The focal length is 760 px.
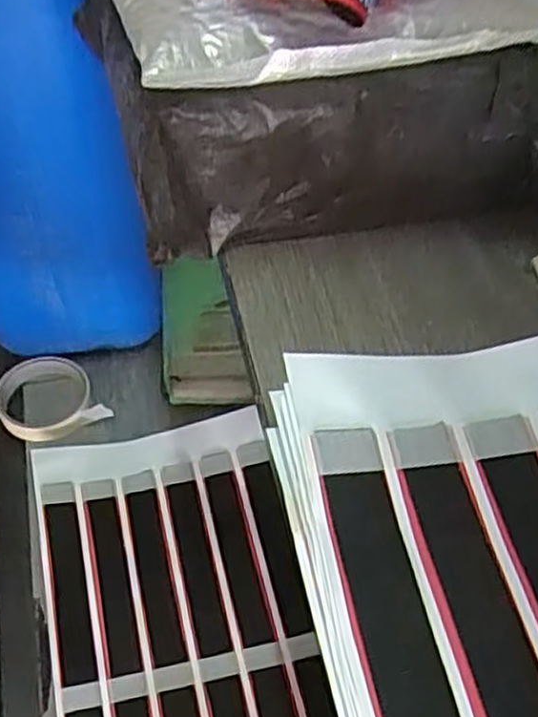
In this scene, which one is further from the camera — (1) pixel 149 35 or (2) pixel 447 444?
(1) pixel 149 35

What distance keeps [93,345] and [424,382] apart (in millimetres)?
498

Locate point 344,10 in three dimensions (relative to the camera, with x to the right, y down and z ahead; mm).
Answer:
(32, -141, 346)

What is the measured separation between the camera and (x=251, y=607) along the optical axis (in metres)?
0.585

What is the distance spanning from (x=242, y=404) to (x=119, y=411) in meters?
0.116

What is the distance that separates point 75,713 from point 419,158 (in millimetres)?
441

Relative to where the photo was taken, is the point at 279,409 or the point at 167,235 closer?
the point at 279,409

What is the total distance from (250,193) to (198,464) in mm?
321

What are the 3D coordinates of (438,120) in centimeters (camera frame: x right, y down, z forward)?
(8.4, -11.4, 39.7)

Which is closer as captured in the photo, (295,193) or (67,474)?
(295,193)

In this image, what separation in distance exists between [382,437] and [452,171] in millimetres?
183

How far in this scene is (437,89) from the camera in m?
0.389

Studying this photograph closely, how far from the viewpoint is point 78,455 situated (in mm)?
677

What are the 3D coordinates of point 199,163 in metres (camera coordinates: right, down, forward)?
(-0.033, -0.091, 0.389)

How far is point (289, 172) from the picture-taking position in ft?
1.343

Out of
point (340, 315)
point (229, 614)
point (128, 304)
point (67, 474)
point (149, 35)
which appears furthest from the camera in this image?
point (128, 304)

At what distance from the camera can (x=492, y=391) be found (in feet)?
1.074

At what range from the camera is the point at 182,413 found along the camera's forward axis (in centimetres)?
70.8

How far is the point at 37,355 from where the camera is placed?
0.746 m

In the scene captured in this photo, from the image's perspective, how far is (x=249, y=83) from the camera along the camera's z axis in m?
0.364

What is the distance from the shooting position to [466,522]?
45.5 cm

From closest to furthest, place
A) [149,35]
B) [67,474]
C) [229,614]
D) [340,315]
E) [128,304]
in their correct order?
[149,35] < [340,315] < [229,614] < [67,474] < [128,304]

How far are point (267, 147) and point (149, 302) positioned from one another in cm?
35.7
